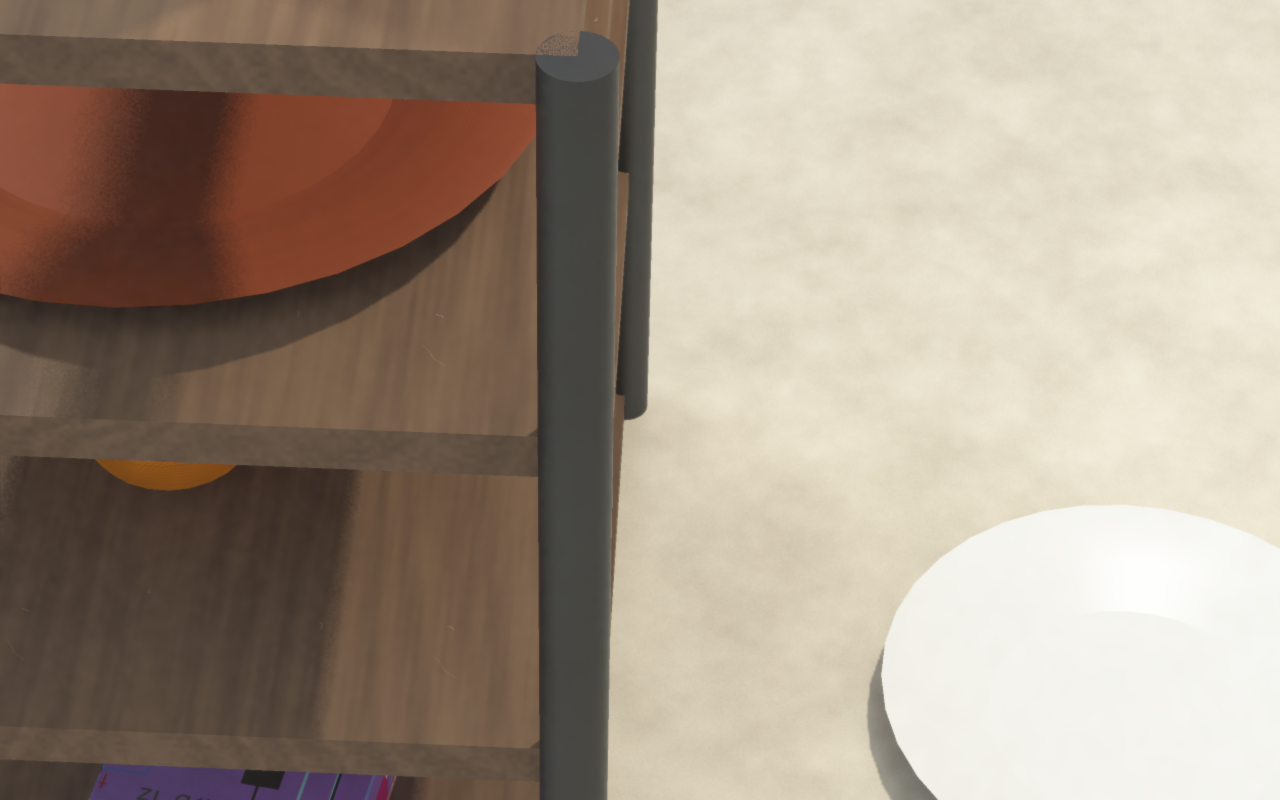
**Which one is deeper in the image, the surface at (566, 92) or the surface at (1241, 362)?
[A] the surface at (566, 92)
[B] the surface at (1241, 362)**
[B] the surface at (1241, 362)

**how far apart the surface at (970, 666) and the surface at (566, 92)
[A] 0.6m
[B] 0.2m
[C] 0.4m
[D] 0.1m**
[A] 0.6m

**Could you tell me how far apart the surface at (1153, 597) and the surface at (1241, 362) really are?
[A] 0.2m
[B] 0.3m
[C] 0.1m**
[A] 0.2m

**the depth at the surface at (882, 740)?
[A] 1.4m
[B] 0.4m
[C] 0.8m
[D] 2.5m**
[A] 1.4m

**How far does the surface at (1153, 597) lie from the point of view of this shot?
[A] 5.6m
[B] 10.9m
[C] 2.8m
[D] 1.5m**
[D] 1.5m

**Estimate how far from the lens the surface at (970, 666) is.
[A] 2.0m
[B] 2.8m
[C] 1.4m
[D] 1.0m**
[C] 1.4m

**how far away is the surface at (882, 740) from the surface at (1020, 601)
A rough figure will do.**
0.1m

